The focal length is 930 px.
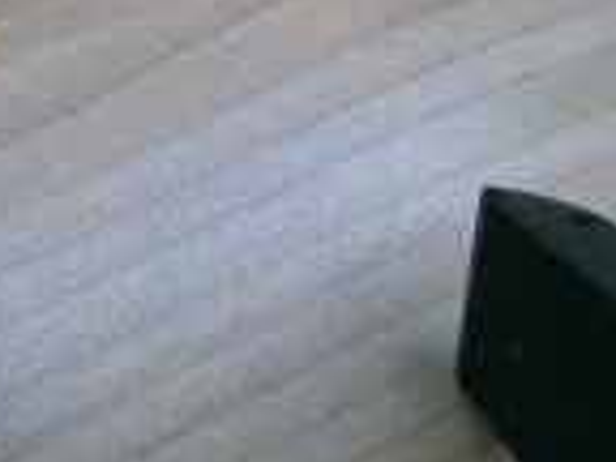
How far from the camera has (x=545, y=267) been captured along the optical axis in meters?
0.087

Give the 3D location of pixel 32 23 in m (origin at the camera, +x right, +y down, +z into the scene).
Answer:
(-0.039, -0.030, 0.127)

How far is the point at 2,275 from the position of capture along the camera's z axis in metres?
0.109

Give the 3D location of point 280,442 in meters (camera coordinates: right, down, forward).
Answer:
(-0.004, 0.024, 0.107)

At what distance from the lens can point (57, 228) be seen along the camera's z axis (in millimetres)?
113

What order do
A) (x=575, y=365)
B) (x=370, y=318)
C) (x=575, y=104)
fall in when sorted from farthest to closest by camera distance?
(x=575, y=104) > (x=370, y=318) > (x=575, y=365)

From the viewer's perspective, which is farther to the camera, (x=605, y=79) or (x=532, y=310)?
(x=605, y=79)

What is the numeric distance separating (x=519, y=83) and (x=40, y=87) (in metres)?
0.066

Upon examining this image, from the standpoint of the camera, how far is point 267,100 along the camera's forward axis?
5.05 inches

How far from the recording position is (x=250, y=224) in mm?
119

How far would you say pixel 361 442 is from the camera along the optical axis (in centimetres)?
10.9

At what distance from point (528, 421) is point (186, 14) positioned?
0.074 meters

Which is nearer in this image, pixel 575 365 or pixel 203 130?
pixel 575 365

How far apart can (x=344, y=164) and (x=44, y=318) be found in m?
0.044

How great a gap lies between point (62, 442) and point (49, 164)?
0.120 feet

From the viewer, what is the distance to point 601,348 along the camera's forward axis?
8.1 centimetres

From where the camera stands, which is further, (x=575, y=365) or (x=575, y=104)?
(x=575, y=104)

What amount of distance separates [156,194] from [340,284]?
1.00 inches

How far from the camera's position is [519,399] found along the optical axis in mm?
91

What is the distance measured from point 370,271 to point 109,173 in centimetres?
3.5

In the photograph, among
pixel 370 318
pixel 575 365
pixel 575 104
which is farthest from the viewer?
pixel 575 104

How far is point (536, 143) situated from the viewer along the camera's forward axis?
133 millimetres

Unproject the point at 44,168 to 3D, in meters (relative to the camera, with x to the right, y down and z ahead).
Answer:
(-0.034, -0.008, 0.116)
